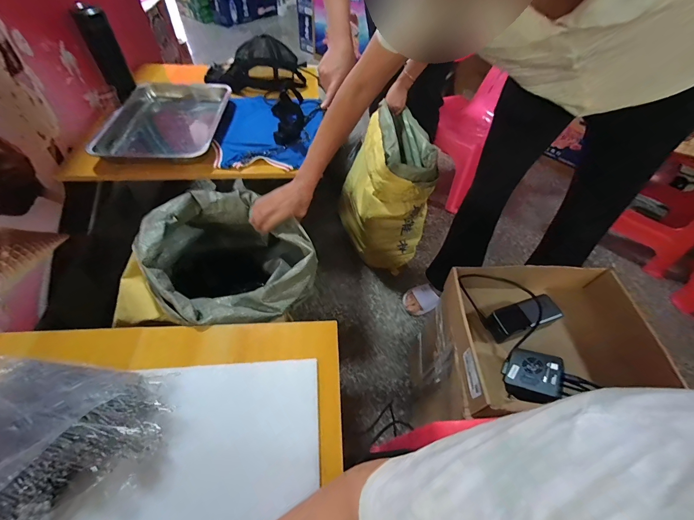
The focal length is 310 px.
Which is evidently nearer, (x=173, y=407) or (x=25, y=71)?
(x=173, y=407)

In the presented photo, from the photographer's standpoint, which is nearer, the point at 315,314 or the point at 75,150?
the point at 75,150

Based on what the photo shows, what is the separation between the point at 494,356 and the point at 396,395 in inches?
18.27

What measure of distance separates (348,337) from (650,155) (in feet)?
3.129

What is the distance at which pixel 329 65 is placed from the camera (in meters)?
0.696

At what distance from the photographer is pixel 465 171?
4.421 feet

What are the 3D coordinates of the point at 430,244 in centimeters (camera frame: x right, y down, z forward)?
(37.7, -7.1, 138.4)

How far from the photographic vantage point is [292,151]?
83.9 centimetres

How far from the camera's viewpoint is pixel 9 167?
0.662 metres

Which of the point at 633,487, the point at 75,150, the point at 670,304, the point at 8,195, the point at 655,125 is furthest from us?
the point at 670,304

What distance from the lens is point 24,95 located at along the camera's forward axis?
0.696 m

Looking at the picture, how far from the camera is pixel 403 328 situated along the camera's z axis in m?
1.147

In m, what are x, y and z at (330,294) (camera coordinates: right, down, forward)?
(-0.067, 0.141, 1.242)

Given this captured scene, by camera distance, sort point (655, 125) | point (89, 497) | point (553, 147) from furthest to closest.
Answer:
point (553, 147), point (655, 125), point (89, 497)

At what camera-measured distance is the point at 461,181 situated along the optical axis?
4.552 ft

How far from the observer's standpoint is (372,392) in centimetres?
100.5

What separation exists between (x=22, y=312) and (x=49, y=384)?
1.468ft

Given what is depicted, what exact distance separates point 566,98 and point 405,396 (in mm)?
887

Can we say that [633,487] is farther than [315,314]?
No

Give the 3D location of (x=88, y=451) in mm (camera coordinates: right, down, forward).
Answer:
(-316, 235, 375)

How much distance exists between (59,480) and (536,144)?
1016 millimetres

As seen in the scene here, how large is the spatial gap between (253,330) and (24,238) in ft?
2.081

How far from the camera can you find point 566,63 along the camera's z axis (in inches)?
18.34
